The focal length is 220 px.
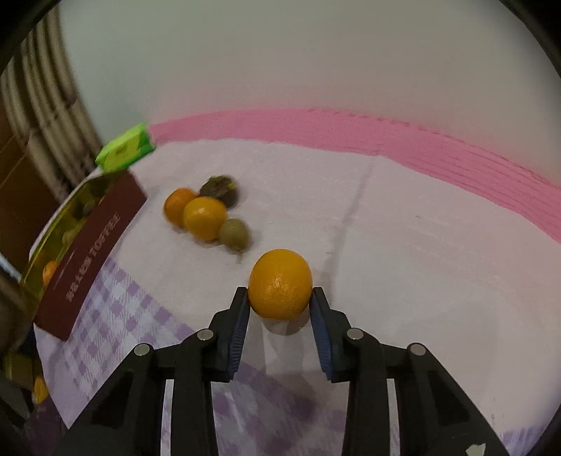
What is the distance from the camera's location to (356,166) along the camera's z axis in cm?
22.0

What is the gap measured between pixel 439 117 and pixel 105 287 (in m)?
0.525

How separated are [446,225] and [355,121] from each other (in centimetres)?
23.3

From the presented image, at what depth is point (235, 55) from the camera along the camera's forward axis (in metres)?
0.320

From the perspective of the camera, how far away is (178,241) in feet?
0.632

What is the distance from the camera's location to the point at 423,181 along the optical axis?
0.625ft

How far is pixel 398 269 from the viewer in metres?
0.138

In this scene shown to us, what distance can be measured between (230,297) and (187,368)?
9.1 cm

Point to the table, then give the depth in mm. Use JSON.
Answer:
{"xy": [421, 246], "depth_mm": 146}

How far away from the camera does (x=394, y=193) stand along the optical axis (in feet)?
0.608

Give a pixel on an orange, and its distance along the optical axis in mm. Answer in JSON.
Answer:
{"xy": [279, 283], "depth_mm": 103}

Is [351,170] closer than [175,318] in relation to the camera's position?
No

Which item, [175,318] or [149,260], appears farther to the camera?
[149,260]

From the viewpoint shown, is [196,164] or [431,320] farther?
[196,164]

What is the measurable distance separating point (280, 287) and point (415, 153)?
0.257 metres

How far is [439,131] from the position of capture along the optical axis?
0.256 m

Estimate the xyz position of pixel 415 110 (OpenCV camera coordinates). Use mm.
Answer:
(234, -218, 262)

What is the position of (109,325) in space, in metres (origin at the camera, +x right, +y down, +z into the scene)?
(-0.152, 0.078, 0.141)

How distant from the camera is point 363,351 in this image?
6.4 centimetres
